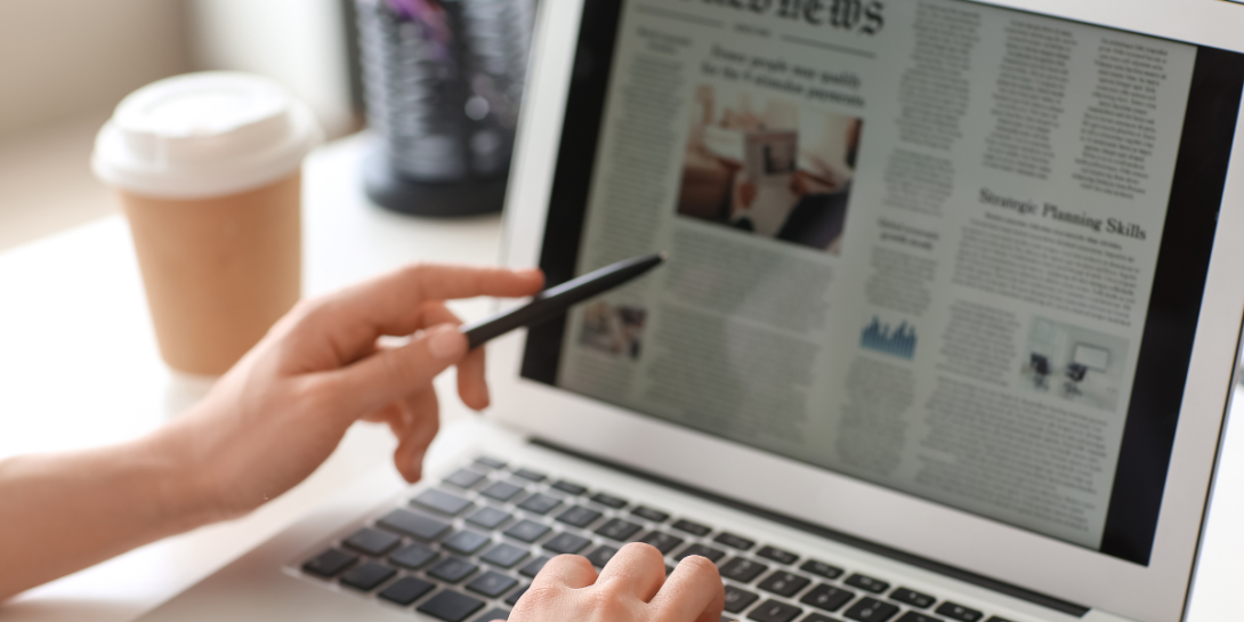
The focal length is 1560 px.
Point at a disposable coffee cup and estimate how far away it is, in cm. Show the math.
Location: (211, 207)
Opposite edges: (204, 72), (219, 373)
Size in the image = sqrt((219 - 204)^2 + (373 - 72)^2) = 301 px
Physical size ≈ 11.5 cm
Depth = focal length * physical size / size in the image = 1560 * 11.5 / 301 = 59.6 cm
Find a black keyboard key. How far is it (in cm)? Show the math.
Location: (414, 525)
Opposite edges: (376, 522), (447, 531)
Size in the image = sqrt((447 - 376)^2 + (531 - 522)^2) = 72 px
Physical size ≈ 2.4 cm
Depth = focal length * physical size / size in the image = 1560 * 2.4 / 72 = 52.0 cm
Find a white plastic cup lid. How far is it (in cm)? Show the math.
Location: (206, 136)
Opposite edges: (96, 151), (317, 123)
Size in the image = sqrt((317 - 96)^2 + (151 - 123)^2) = 223 px
Physical size ≈ 8.4 cm
Depth = focal length * physical size / size in the image = 1560 * 8.4 / 223 = 58.8 cm
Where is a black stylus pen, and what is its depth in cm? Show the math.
Location: (562, 298)
Opposite edges: (467, 340), (663, 252)
Size in the image = sqrt((663 - 467)^2 + (340 - 252)^2) = 215 px
Physical size ≈ 7.1 cm
Depth = focal length * physical size / size in the image = 1560 * 7.1 / 215 = 51.5 cm
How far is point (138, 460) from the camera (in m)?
0.494
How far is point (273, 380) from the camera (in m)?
0.495
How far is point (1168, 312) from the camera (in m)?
0.457
